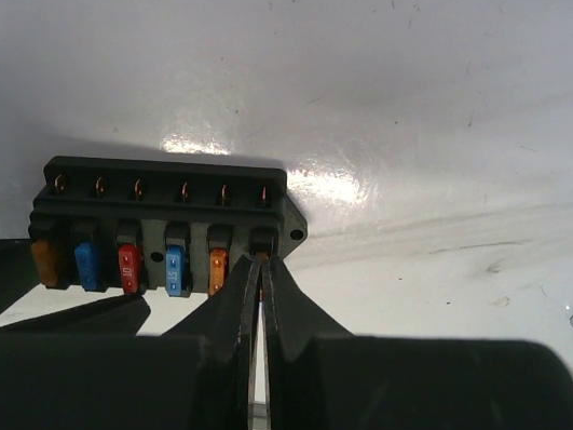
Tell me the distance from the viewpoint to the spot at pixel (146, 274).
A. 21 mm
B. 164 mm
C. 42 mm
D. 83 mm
B. 164 mm
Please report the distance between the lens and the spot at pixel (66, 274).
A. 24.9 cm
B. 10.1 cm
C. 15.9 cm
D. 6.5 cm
C. 15.9 cm
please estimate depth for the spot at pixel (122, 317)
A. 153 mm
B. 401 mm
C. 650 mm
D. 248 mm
A. 153 mm
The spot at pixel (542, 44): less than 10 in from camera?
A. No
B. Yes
B. Yes
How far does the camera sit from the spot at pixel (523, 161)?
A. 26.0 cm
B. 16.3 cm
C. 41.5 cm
B. 16.3 cm
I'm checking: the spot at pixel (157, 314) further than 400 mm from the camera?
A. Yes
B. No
B. No
